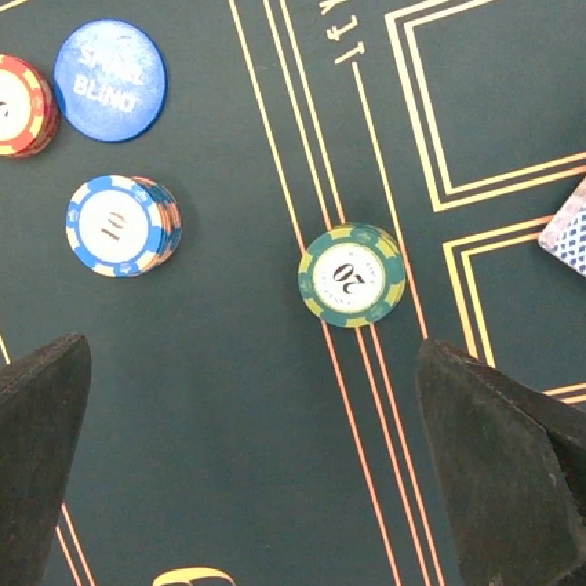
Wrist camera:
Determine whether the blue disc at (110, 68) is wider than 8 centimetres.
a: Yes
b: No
b: No
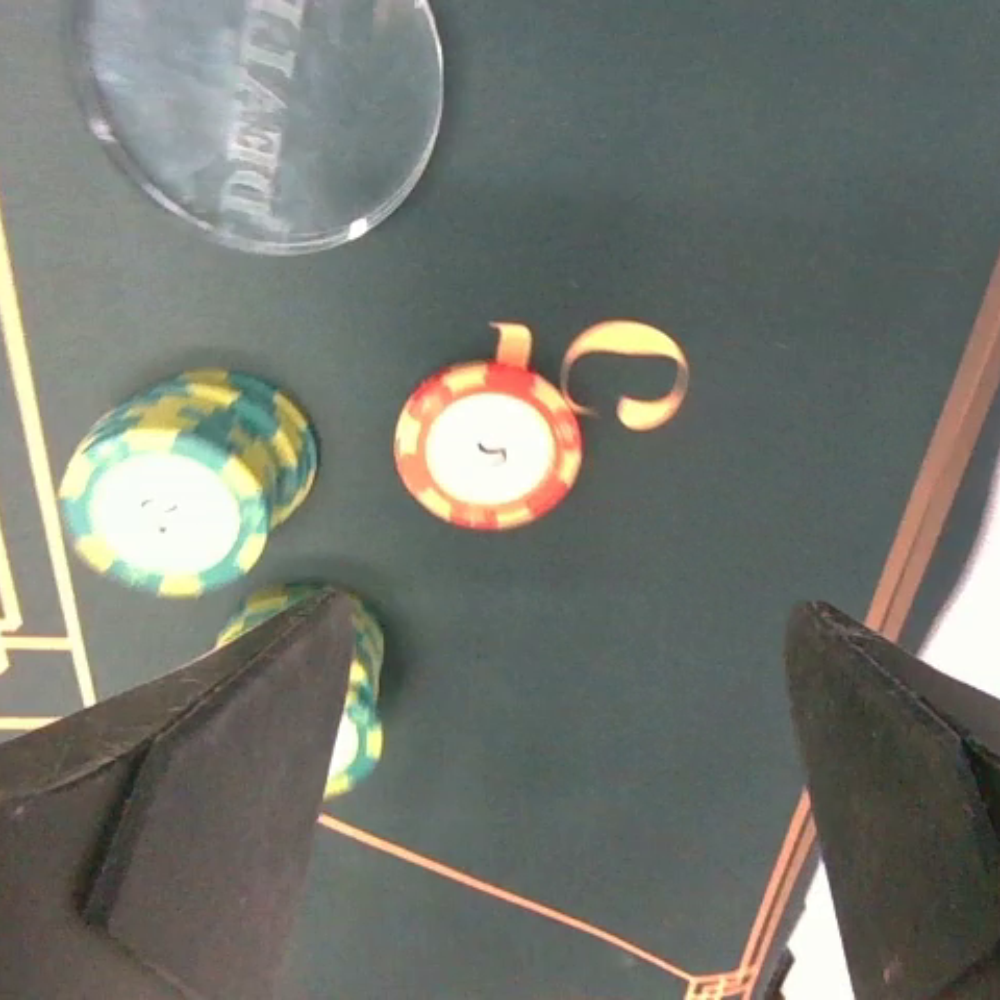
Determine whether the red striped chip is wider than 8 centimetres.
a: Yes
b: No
b: No
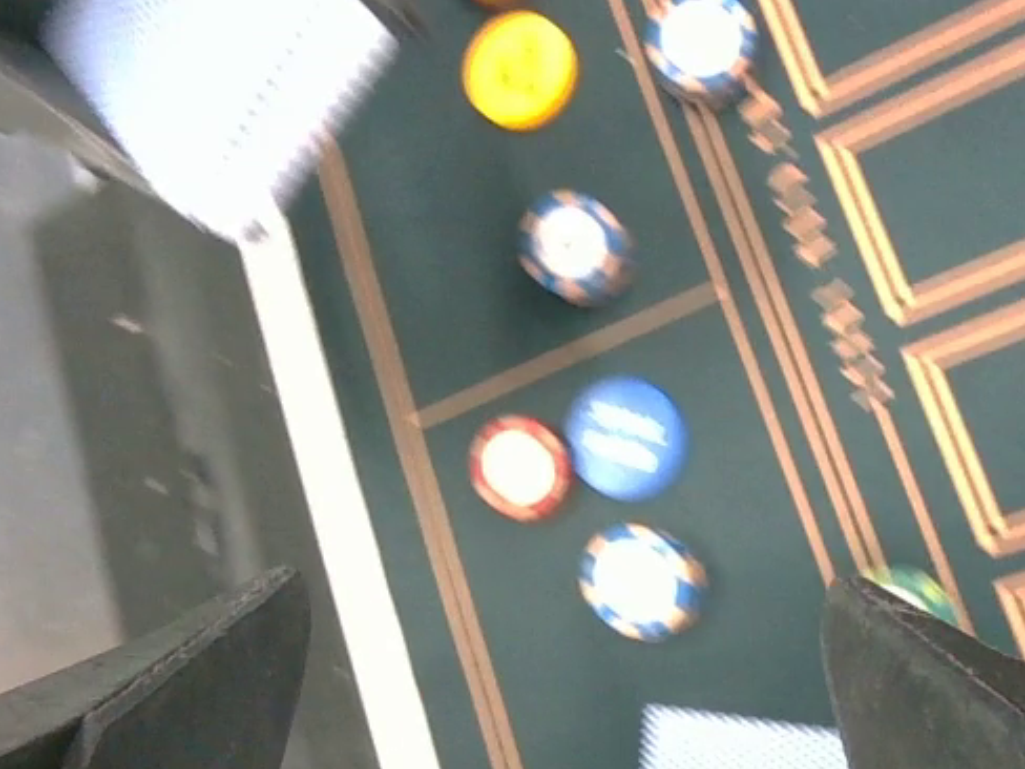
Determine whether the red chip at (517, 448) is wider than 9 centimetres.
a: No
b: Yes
a: No
